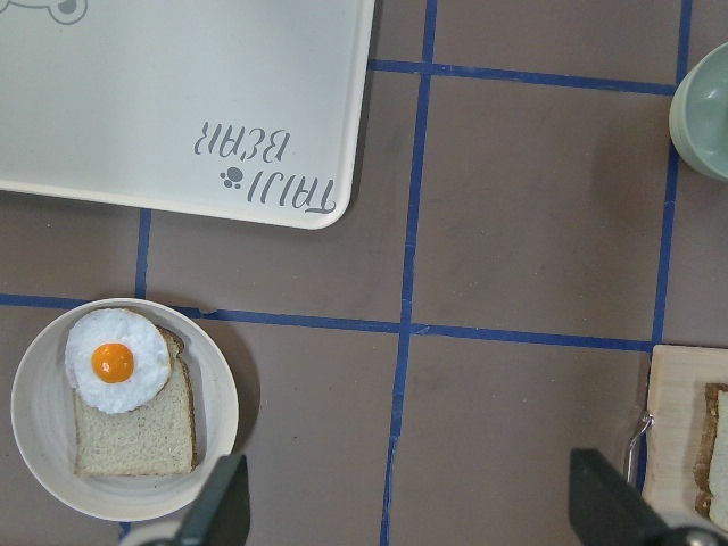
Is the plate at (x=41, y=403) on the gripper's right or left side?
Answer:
left
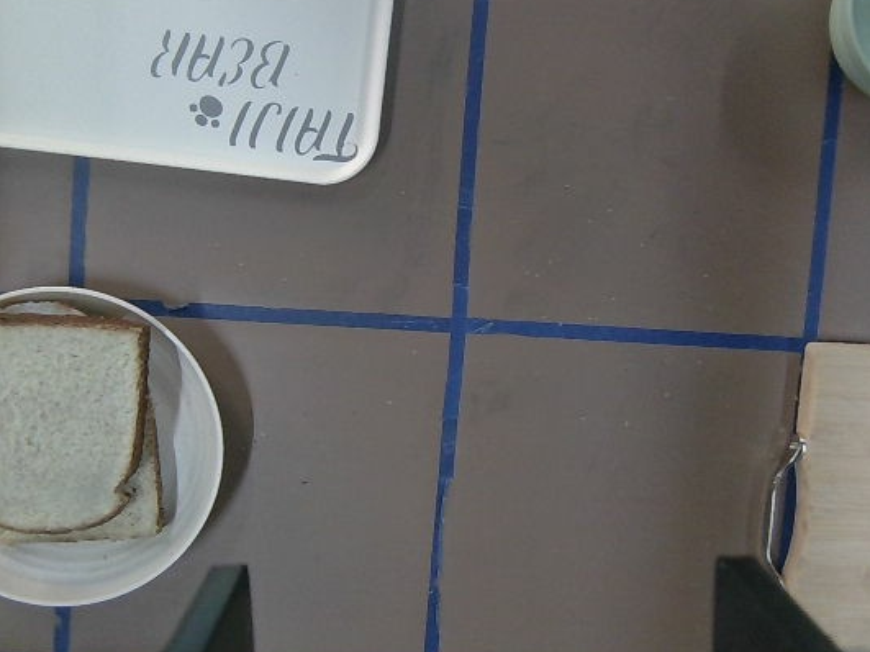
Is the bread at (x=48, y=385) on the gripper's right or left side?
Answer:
left
